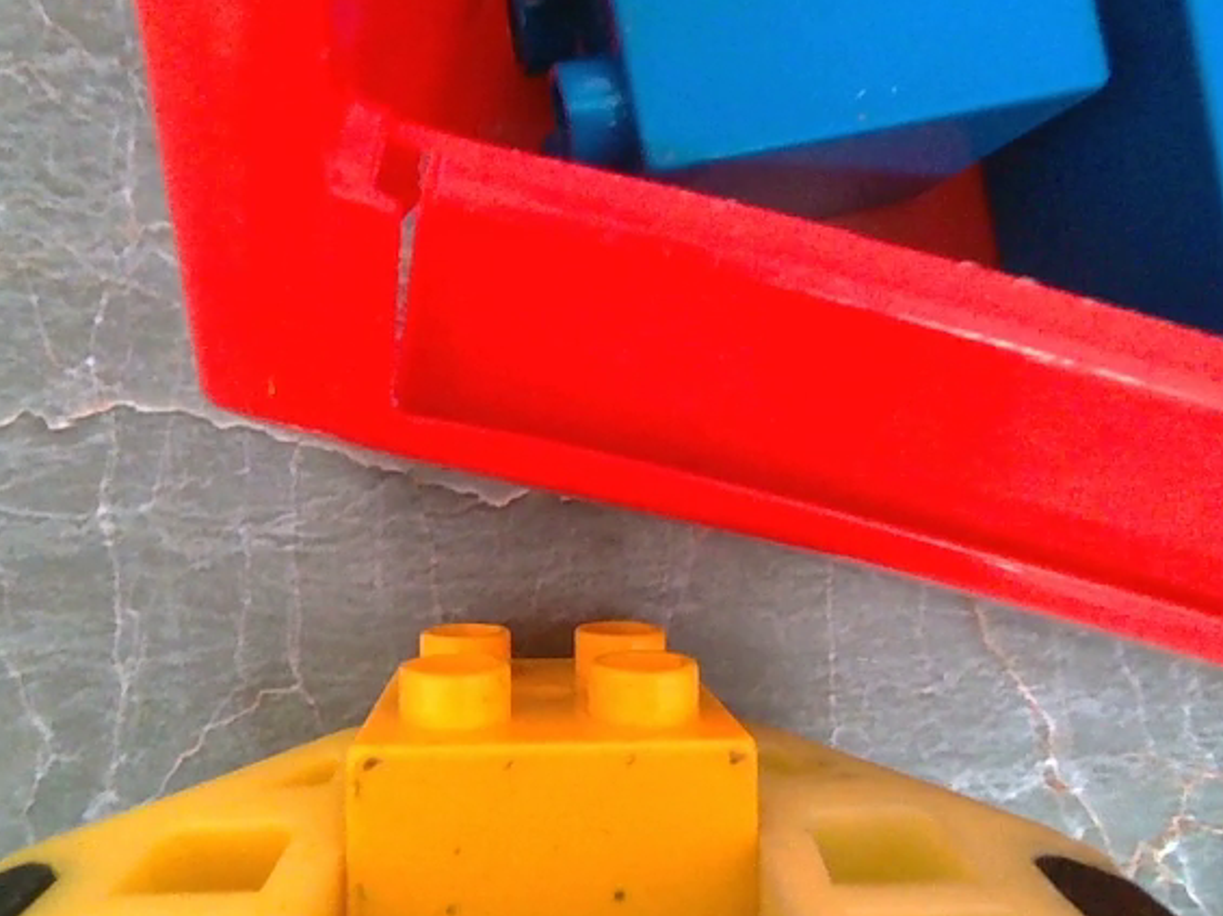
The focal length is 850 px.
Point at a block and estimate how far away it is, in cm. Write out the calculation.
Pixel: (795, 72)
Edges: (550, 73), (1105, 73)
Apparent span = 1105 - 550 = 555 px
Real span ≈ 4.4 cm
Distance from the camera = focal length * real span / apparent span = 850 * 4.4 / 555 = 6.7 cm
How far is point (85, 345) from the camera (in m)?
0.094
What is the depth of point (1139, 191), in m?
0.075
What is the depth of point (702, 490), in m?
0.065
